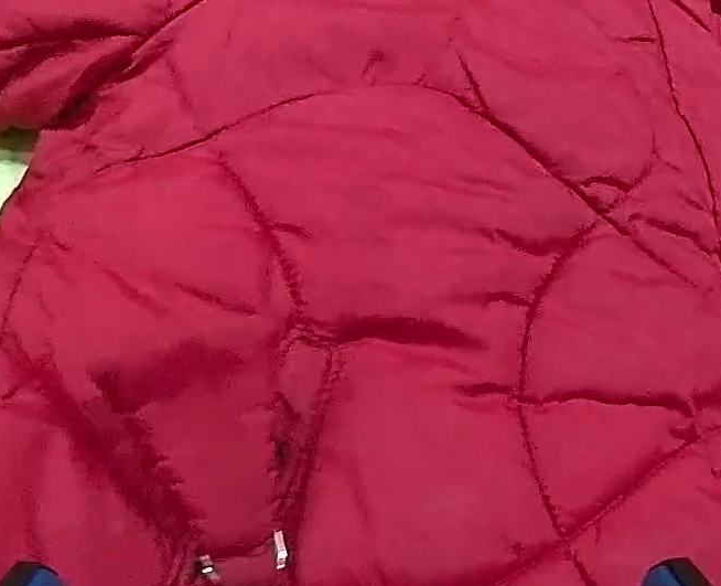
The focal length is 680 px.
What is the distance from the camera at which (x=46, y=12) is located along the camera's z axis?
20.1 cm

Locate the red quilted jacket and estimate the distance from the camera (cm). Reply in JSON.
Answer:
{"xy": [441, 332], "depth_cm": 17.2}

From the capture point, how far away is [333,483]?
0.147 m

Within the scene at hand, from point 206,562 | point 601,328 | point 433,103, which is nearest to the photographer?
point 206,562

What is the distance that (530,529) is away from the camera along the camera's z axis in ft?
0.484

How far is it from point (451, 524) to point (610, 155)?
0.468ft

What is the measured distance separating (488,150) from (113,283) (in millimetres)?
117

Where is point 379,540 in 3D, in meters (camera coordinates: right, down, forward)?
(0.004, 0.053, 0.140)

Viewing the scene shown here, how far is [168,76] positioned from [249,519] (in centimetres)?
14.5

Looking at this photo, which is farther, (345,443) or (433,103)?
(433,103)

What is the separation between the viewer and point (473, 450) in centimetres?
15.5

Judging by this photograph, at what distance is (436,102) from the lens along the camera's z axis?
211mm

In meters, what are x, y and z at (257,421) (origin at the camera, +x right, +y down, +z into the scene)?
(-0.021, 0.026, 0.137)

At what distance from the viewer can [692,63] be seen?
0.282 metres

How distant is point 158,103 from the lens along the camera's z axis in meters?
0.199

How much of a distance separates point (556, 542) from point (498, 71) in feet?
0.512

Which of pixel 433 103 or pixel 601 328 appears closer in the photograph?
pixel 601 328

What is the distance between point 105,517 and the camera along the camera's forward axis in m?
0.131
